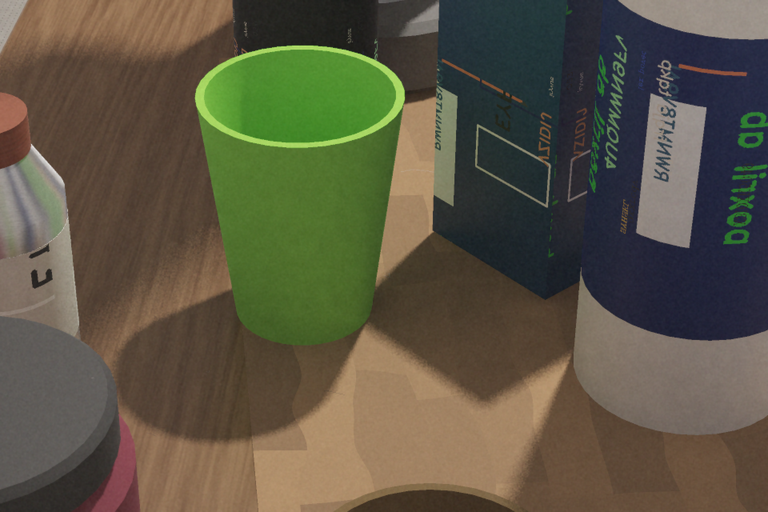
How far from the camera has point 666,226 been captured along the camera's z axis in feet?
1.891

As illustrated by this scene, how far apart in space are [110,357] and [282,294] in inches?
2.63

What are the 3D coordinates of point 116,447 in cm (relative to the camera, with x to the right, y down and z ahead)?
(-6.1, 4.4, 41.5)

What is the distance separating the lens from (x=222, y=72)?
64.4cm

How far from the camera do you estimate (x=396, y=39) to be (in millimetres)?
793

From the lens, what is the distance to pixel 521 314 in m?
0.676

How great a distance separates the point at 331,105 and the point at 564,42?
9.3 centimetres

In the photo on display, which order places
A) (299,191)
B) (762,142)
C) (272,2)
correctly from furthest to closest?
(272,2) → (299,191) → (762,142)

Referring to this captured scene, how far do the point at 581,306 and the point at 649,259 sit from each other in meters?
0.050

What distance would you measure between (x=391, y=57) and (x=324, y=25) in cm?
8.4

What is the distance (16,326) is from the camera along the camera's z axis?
17.15 inches

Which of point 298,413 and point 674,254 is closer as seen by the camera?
point 674,254

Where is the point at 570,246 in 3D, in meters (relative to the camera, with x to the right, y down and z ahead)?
(0.069, -0.004, 0.678)

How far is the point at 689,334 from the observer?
596 mm

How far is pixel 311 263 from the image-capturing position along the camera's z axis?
63.3 centimetres

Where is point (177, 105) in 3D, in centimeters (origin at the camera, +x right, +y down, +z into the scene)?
(-9.1, -6.7, 80.4)

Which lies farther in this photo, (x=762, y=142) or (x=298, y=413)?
(x=298, y=413)

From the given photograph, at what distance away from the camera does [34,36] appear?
2.812 ft

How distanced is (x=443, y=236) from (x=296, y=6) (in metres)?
0.107

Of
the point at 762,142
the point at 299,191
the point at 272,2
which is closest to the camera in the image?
the point at 762,142

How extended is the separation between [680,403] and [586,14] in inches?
5.35

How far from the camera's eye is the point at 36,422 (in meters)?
0.406
